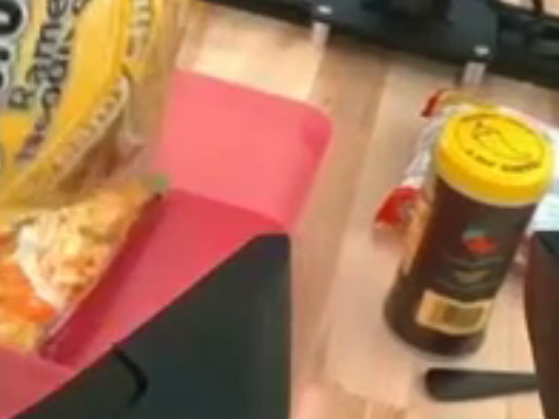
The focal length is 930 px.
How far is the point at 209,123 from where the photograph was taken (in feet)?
1.49

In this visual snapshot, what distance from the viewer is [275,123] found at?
17.50 inches

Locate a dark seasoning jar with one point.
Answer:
(460, 226)

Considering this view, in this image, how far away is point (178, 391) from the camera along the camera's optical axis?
0.228 feet

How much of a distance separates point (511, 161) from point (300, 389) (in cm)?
13.2

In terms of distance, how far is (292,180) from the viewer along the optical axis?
0.45m

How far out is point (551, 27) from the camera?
64.7 cm

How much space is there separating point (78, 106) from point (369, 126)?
0.32 metres

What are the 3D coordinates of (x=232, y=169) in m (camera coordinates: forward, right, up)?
(0.466, -0.023, 0.021)

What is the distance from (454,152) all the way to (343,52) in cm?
25.9

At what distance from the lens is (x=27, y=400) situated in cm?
32.8

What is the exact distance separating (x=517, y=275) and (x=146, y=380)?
1.380 feet

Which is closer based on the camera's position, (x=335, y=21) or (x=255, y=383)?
(x=255, y=383)

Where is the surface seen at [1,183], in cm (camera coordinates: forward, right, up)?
(24.8, -7.2, 0.7)

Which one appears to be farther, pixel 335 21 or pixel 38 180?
pixel 335 21

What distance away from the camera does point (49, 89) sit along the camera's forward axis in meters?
0.24

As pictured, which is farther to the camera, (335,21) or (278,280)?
(335,21)

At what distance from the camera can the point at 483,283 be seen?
395 millimetres
